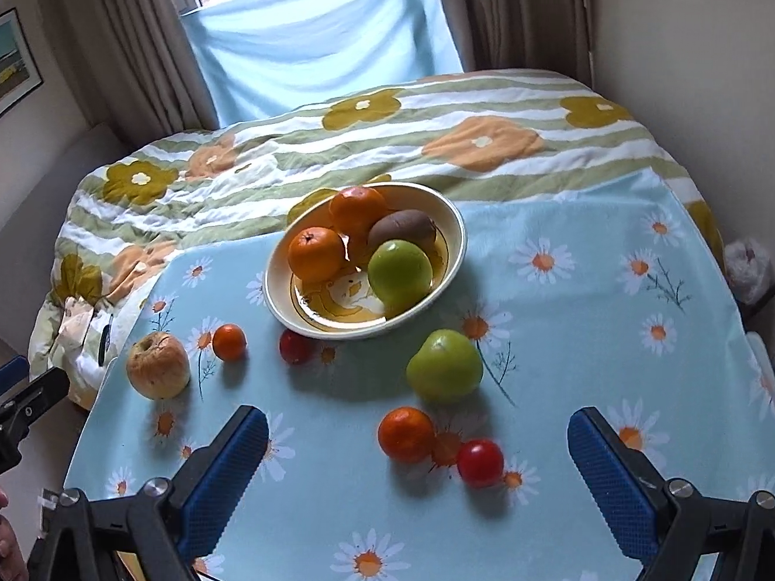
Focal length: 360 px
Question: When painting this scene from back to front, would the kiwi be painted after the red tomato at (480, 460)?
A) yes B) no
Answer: B) no

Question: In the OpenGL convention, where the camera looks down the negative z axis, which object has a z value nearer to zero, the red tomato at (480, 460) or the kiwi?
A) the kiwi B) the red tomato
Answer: B) the red tomato

